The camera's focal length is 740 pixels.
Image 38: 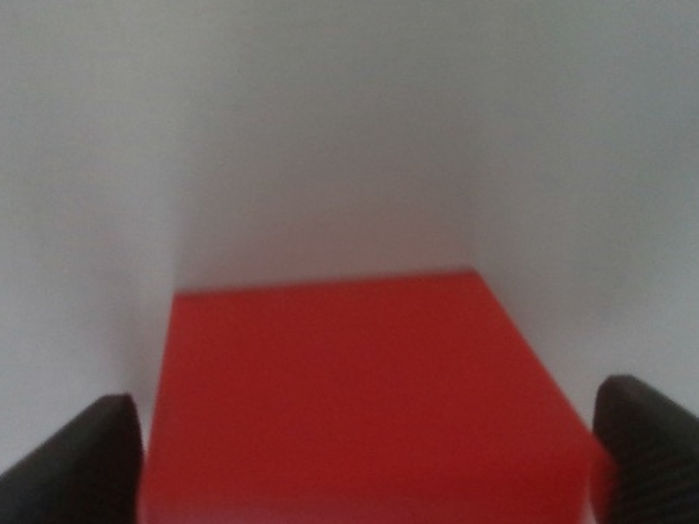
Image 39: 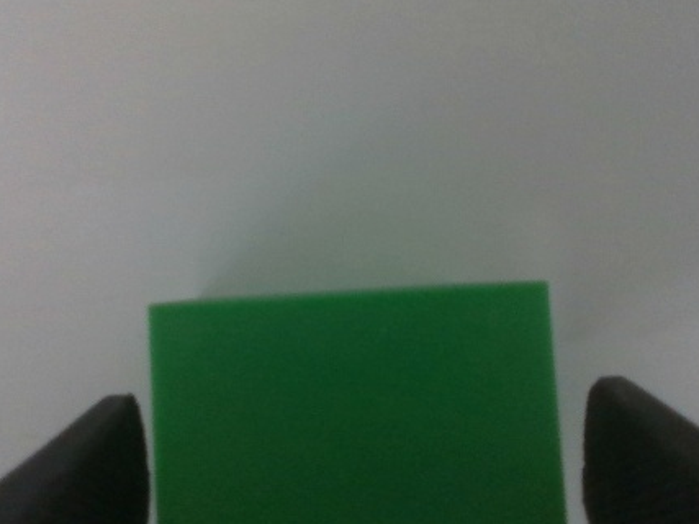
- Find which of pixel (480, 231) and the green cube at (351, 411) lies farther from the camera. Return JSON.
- {"answer": "pixel (480, 231)"}
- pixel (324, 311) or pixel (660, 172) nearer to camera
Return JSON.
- {"answer": "pixel (324, 311)"}
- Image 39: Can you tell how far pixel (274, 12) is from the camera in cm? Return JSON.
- {"answer_cm": 16.0}
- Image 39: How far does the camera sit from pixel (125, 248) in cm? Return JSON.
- {"answer_cm": 15.3}
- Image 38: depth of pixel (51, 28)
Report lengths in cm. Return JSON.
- {"answer_cm": 10.8}
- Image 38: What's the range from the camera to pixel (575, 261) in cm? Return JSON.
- {"answer_cm": 13.8}
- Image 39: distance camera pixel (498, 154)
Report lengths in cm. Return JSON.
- {"answer_cm": 16.0}
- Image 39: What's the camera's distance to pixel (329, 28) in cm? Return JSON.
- {"answer_cm": 16.0}
